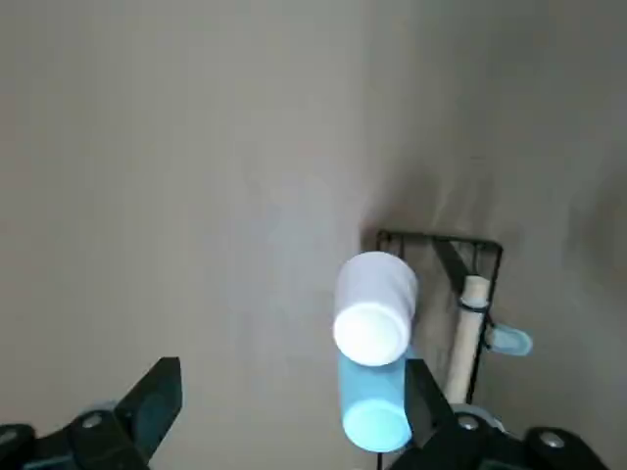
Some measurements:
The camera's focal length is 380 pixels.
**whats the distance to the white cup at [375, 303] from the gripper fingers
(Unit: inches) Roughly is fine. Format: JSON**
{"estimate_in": 5}

